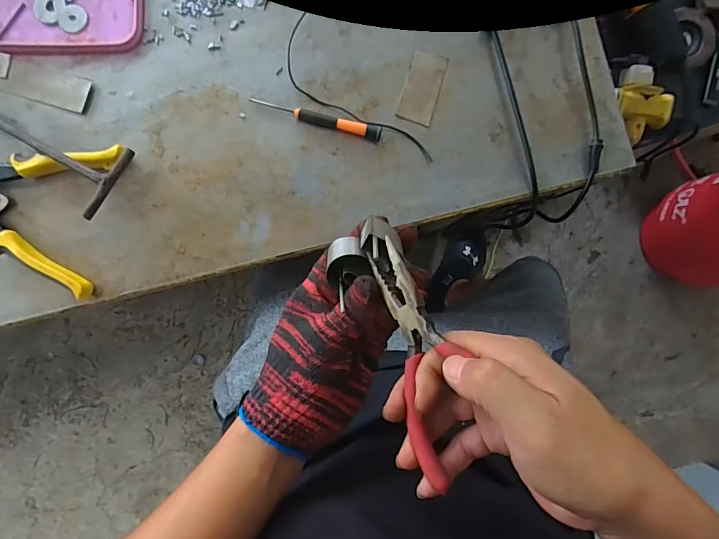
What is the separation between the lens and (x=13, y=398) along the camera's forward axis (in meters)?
1.179

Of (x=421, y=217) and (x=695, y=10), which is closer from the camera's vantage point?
(x=421, y=217)

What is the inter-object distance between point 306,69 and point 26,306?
386 mm

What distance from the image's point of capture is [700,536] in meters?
0.202

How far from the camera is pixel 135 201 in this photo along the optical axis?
0.472m

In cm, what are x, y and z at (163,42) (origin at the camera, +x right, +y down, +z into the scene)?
(-21.2, -24.6, 48.5)

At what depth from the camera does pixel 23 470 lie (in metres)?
1.176

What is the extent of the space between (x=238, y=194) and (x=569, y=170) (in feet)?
1.212

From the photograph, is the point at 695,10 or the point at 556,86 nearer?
the point at 556,86

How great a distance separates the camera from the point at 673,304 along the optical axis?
128.6cm

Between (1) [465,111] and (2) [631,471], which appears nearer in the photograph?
(2) [631,471]

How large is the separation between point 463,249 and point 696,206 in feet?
1.795

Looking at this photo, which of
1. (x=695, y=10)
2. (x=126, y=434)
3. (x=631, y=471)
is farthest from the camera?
(x=126, y=434)

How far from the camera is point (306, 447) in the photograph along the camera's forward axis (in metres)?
0.310

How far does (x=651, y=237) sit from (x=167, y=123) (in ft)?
4.097

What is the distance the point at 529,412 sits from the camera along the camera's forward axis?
206 mm

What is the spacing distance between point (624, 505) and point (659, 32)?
71.9 cm

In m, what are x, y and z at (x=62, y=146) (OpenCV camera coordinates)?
(-0.313, -0.130, 0.473)

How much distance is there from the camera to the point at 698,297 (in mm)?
1288

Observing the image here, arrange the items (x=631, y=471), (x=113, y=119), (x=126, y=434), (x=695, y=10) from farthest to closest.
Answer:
(x=126, y=434) > (x=695, y=10) > (x=113, y=119) > (x=631, y=471)

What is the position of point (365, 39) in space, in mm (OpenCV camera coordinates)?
(6, -256, 497)

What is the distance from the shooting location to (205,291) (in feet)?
4.022

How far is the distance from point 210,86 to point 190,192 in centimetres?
11.8
